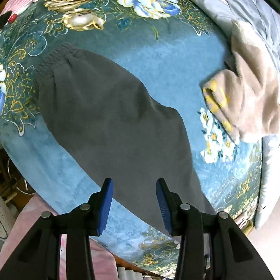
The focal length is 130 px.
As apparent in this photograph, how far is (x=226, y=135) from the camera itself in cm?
35.9

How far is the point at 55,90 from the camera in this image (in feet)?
0.668

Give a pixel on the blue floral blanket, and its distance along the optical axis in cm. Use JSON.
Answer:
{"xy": [166, 54], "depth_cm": 27.3}

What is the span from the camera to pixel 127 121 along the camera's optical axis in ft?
0.865

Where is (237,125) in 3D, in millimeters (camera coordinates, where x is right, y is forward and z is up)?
(292, 315, 48)

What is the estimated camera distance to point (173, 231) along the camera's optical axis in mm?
63

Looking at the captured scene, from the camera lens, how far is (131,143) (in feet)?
0.900

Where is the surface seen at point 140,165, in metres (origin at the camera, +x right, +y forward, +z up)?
(0.002, 0.288, -0.057)

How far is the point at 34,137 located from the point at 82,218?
267mm

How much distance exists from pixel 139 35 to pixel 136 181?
1.170 feet

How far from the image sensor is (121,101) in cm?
25.0

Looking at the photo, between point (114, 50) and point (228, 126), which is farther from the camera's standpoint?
point (228, 126)

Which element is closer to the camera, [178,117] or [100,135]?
[100,135]

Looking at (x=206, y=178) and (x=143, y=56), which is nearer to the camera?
(x=143, y=56)

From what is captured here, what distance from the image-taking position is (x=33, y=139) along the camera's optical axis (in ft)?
0.743

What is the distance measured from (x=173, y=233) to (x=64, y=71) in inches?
11.07

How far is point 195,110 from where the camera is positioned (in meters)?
0.318

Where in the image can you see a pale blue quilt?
[274, 164]

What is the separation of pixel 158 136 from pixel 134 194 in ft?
0.484
